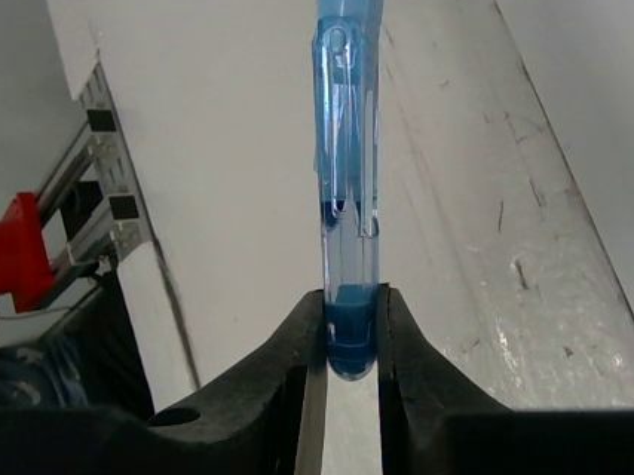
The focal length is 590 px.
Operator: Point (447, 310) and point (455, 37): distance (cm)?
Robot: 17.2 cm
Operator: Which is nearest the camera out of point (360, 235) and point (158, 261)?
Robot: point (360, 235)
Operator: what's the real distance point (349, 308) to point (11, 247)
Give it in cm.
Robot: 81.0 cm
Operator: Point (11, 247) — depth (cm)?
Robot: 83.0 cm
Operator: Given point (349, 308) and point (447, 310), return the one farther from the camera.
Robot: point (447, 310)
